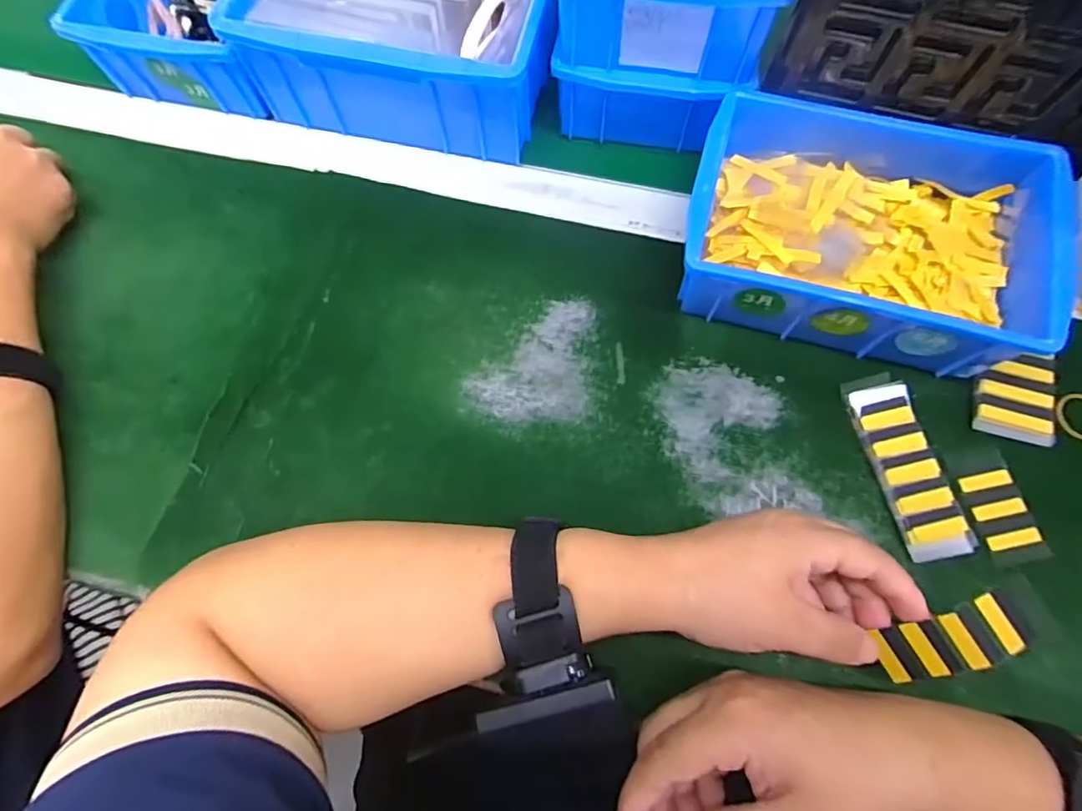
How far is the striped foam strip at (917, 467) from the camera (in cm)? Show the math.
Edges: (869, 377), (947, 559)
True size: about 11.4 cm
Size in pixels = sqrt((947 - 869)^2 + (559 - 377)^2) = 198 px
Focal length: about 560 px
Distance from the camera = focal length * true size / size in pixels = 560 * 11.4 / 198 = 32.2 cm
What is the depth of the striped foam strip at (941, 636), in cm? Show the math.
Edges: (879, 667), (1021, 617)
True size: about 6.9 cm
Size in pixels = sqrt((1021 - 879)^2 + (667 - 617)^2) = 151 px
Distance from the camera = focal length * true size / size in pixels = 560 * 6.9 / 151 = 25.6 cm
